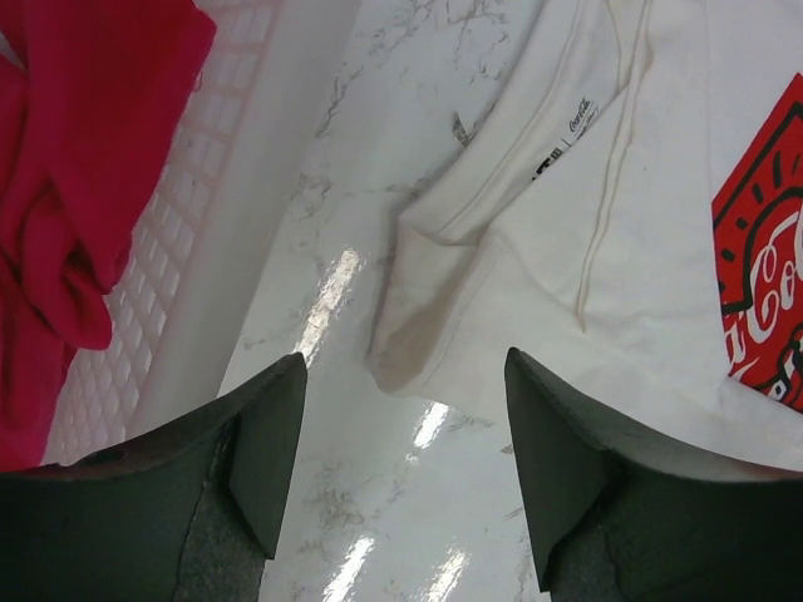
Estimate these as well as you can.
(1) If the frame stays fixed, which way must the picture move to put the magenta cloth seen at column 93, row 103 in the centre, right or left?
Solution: right
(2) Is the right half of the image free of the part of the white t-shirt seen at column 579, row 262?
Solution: no
